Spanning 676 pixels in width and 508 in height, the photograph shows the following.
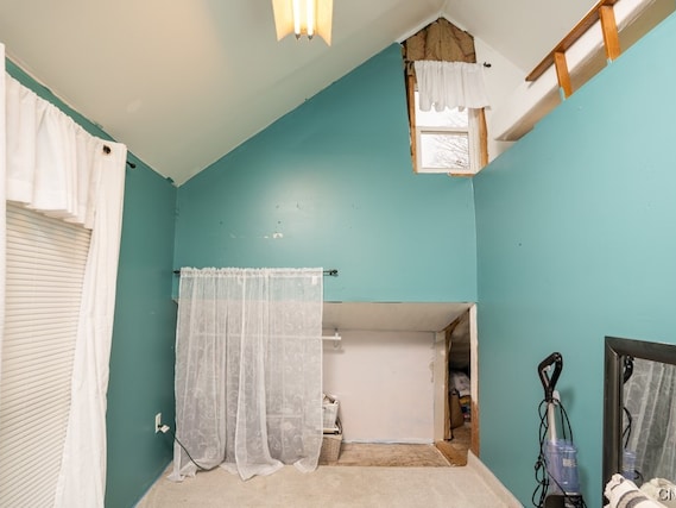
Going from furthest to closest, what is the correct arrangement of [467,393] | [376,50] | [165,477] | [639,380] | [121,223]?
[467,393]
[376,50]
[165,477]
[121,223]
[639,380]

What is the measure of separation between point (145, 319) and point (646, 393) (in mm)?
2338

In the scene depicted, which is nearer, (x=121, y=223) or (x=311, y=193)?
(x=121, y=223)

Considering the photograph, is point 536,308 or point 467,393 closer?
point 536,308

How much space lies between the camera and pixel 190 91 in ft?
5.61

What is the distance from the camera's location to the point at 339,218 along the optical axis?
7.90 feet

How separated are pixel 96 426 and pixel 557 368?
6.43ft

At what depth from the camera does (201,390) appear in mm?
2183

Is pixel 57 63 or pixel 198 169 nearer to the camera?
pixel 57 63

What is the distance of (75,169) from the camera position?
47.8 inches

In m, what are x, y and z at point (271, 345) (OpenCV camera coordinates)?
(-0.49, 0.66, 2.26)

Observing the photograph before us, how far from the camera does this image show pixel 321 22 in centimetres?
139

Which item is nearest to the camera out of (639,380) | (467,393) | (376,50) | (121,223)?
(639,380)

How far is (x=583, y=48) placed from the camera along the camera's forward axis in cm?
146

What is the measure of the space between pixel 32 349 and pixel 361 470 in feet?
6.77

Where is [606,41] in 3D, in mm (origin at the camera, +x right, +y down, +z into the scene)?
(1047, -834, 1296)

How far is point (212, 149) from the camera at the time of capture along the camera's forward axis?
2277 millimetres

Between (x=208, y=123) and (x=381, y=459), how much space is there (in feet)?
8.86

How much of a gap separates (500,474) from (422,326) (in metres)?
1.09

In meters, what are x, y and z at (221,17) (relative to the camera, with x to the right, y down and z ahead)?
(-0.56, -1.12, 1.48)

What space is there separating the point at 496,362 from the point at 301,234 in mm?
1558

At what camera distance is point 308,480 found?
2.08 meters

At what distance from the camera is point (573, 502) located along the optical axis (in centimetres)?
123
